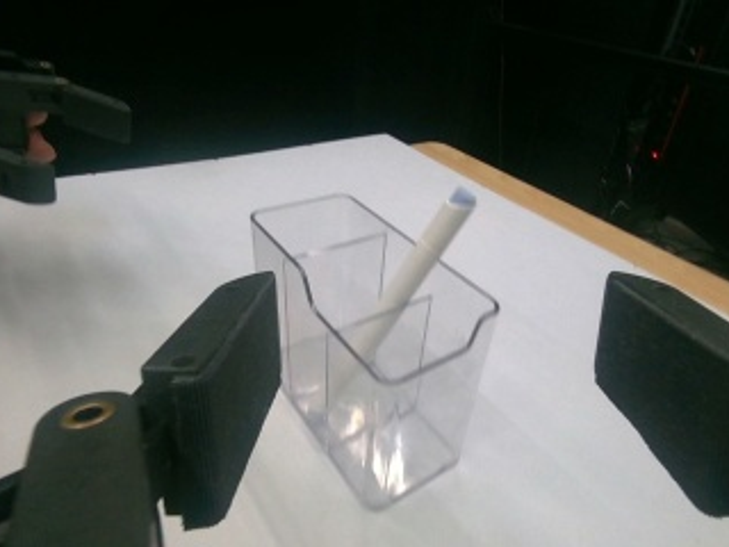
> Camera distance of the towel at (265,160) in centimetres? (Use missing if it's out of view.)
missing
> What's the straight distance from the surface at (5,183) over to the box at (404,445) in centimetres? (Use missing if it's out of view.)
Looks like 22.7cm.
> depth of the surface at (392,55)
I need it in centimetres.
About 105.6cm from the camera.
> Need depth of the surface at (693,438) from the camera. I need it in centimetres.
I'd say 7.0cm.
